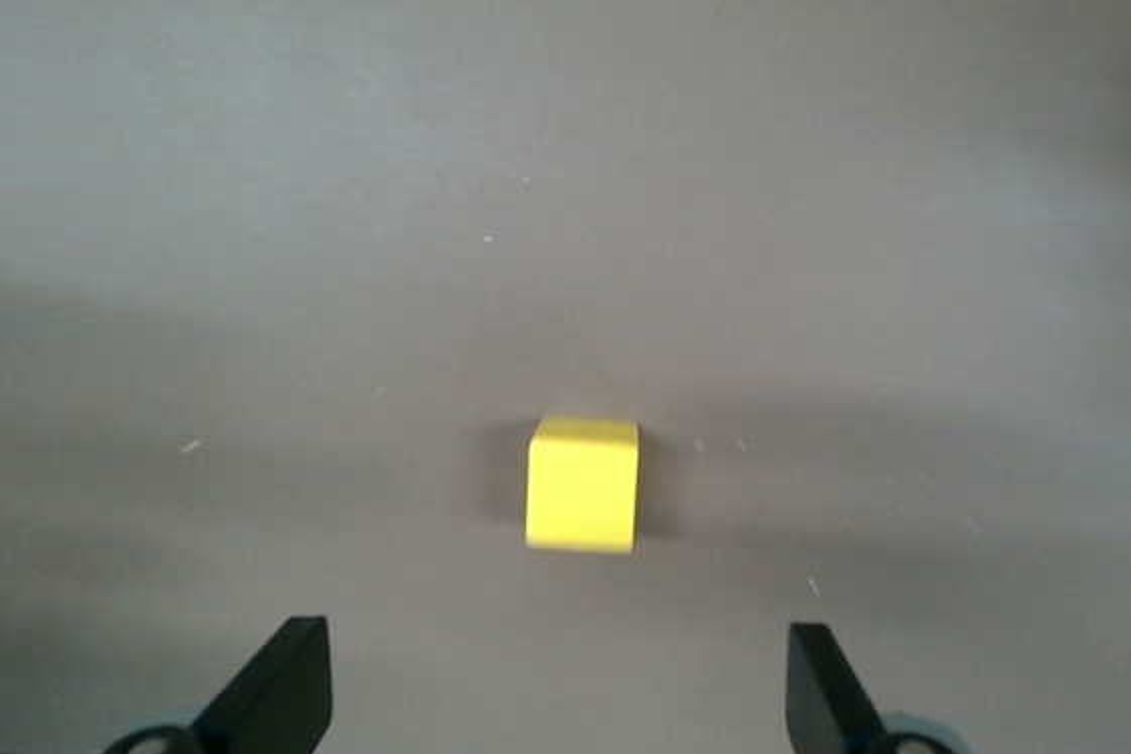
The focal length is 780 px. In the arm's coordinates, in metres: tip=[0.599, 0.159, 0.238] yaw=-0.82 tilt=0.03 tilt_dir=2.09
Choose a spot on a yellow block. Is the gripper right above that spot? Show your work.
Yellow block: at (583, 460)
Where the gripper would land: (600, 443)
Offset right in the image ≈ -0.008 m
Offset up in the image ≈ -0.007 m
Image right, in the arm's axes = (cos(yaw), sin(yaw)) = (cos(-0.82), sin(-0.82)) = (0.682, -0.731)
Image up, in the arm's axes = (-sin(yaw), cos(yaw)) = (0.731, 0.682)
Move = offset right * image right + offset up * image up = -0.008 * (0.682, -0.731) + (-0.007) * (0.731, 0.682) = (-0.011, 0.001) m
Goal = tip + move = (0.599, 0.159) + (-0.011, 0.001) = (0.588, 0.160) m
Length of the move = sqrt((-0.011)^2 + 0.001^2) = 0.011 m
Lined up (within 0.02 m)? 0.011 < 0.02, so yes
